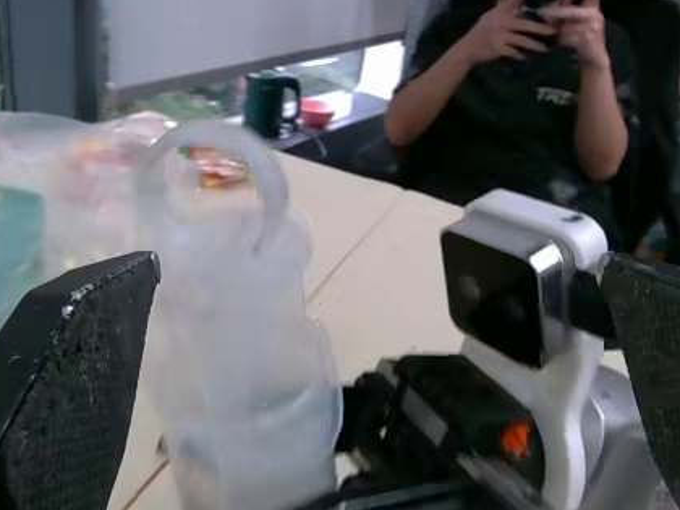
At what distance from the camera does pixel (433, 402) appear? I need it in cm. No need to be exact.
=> approximately 20 cm
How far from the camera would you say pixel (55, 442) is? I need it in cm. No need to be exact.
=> approximately 7 cm
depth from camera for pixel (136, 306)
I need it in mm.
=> approximately 93 mm
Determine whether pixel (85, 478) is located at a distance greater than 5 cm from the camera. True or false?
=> true
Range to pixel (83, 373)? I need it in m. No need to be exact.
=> approximately 0.07 m
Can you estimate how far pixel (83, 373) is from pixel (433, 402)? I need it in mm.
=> approximately 139 mm
